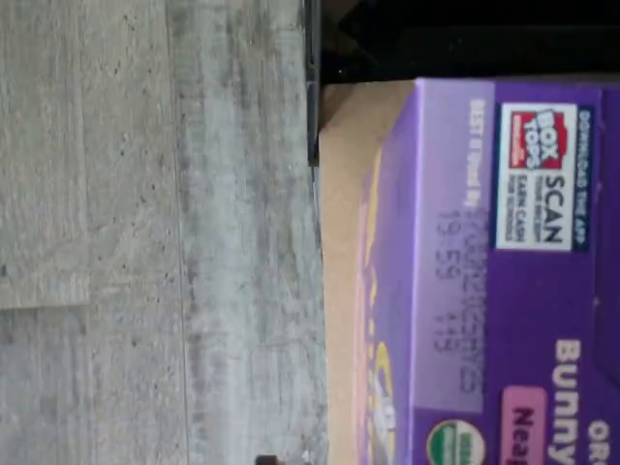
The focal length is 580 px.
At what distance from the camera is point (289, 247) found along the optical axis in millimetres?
374

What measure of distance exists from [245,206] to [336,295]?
0.340 ft

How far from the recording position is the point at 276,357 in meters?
0.373

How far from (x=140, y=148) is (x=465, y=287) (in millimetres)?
313

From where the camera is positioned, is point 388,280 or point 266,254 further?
point 266,254

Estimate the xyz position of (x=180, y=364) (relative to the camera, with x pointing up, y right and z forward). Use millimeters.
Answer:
(-77, -87, 371)

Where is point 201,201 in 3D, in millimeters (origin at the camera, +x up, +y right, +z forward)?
(27, -75, 373)

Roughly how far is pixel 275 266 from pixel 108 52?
17.2 cm

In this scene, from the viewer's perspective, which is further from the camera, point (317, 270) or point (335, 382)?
point (317, 270)

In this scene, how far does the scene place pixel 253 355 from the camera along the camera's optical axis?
0.372 meters

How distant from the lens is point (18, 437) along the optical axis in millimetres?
367

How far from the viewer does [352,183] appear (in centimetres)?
30.3

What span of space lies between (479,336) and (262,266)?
28.1cm

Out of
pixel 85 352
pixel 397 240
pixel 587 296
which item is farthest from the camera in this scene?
pixel 85 352

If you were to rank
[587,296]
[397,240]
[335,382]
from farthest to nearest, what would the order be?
[335,382]
[397,240]
[587,296]

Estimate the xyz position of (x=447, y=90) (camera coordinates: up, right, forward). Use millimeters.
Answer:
(26, 22, 100)

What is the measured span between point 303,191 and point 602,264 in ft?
0.932

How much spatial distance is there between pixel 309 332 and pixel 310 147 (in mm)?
117

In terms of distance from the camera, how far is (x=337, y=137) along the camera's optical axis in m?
0.303

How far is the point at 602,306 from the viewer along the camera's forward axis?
0.100 meters

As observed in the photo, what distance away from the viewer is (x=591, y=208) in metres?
0.100

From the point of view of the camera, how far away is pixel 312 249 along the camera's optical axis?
0.375 meters
